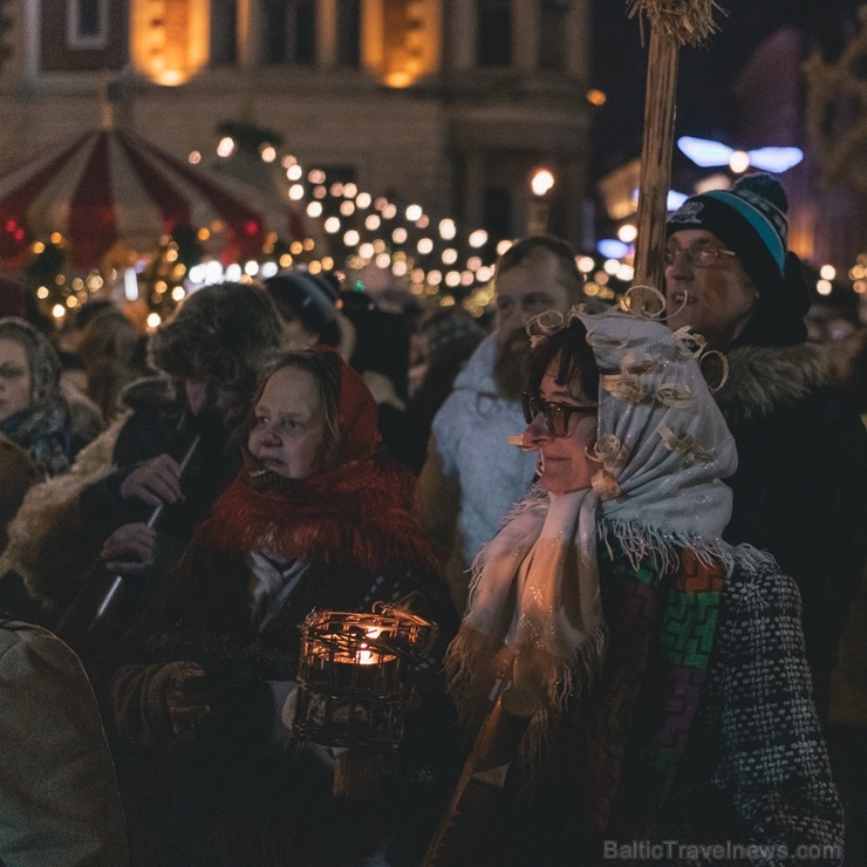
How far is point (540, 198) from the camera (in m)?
7.449
